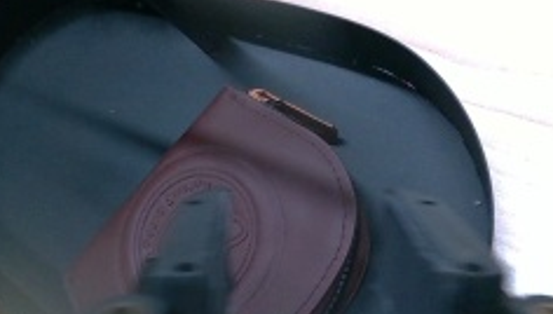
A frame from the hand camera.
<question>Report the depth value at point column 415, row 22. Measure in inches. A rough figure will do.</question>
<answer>~8 inches</answer>
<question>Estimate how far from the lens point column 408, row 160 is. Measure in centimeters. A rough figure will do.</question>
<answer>~17 centimeters</answer>
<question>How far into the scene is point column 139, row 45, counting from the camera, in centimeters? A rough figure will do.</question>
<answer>~25 centimeters</answer>
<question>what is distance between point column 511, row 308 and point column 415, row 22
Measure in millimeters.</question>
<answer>~146 millimeters</answer>
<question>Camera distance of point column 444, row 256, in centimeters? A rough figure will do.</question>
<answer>~8 centimeters</answer>
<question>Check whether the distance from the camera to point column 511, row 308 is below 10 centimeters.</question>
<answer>Yes</answer>
